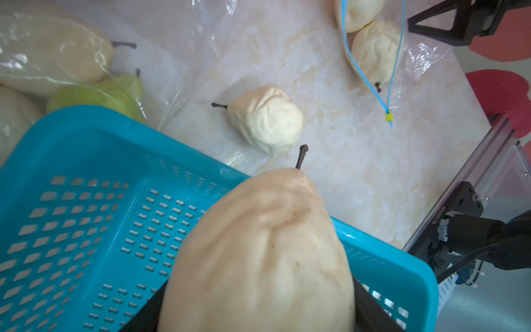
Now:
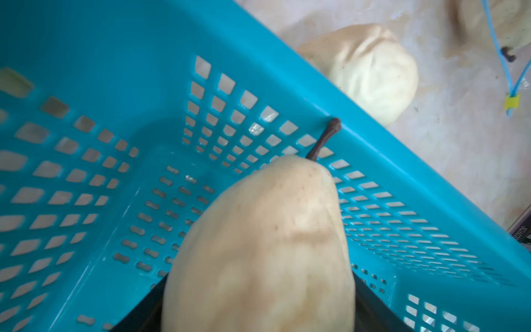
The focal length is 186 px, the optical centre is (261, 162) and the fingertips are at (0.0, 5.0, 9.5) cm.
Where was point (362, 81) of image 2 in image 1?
[264, 121]
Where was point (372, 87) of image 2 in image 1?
[271, 124]
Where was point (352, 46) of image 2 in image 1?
[256, 102]
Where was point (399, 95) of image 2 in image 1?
[289, 126]
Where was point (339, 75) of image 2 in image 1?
[250, 119]
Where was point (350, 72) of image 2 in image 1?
[256, 117]
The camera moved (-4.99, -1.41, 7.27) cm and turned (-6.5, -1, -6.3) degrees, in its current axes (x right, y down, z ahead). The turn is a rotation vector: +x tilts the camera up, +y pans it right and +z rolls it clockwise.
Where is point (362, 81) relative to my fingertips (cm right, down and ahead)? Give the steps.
Match in image 1: (264, 121)
Lens distortion: small
Without the rotation = (264, 121) rotated by (6.5, 1, 6.3) degrees = (273, 99)
Shift in x = 273 − 362 = -89 px
Pixels from centre = 273 − 261 = 12 px
Depth = (focal length × move right − pixels from centre × move ahead) ÷ shift = (186 × (-4.99) − 12 × 7.27) ÷ (-89) = (-928.14 − 87.24) ÷ (-89) = -1015.38 ÷ (-89) = 11.4 cm
Right of the camera ≈ 6.1 cm
Down from the camera ≈ -4.7 cm
From the fingertips = (right, down, depth) − fingertips = (6.1, -4.7, 11.4) − (0.0, 5.0, 9.5) = (6.1, -9.7, 1.9) cm
Would closing now pinch that exact spot? no
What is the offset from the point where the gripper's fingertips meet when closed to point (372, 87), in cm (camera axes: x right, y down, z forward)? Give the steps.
Match in image 1: (271, 124)
Lens distortion: small
Without the rotation = (271, 124) rotated by (6.5, 1, 6.3) degrees = (280, 103)
Shift in x = 280 − 372 = -92 px
Pixels from centre = 280 − 261 = 19 px
Depth = (focal length × move right − pixels from centre × move ahead) ÷ shift = (186 × (-4.99) − 19 × 7.27) ÷ (-92) = (-928.14 − 138.13) ÷ (-92) = -1066.27 ÷ (-92) = 11.6 cm
Right of the camera ≈ 7.0 cm
Down from the camera ≈ -4.4 cm
From the fingertips = (right, down, depth) − fingertips = (7.0, -4.4, 11.6) − (0.0, 5.0, 9.5) = (7.0, -9.4, 2.1) cm
Would closing now pinch that exact spot? no
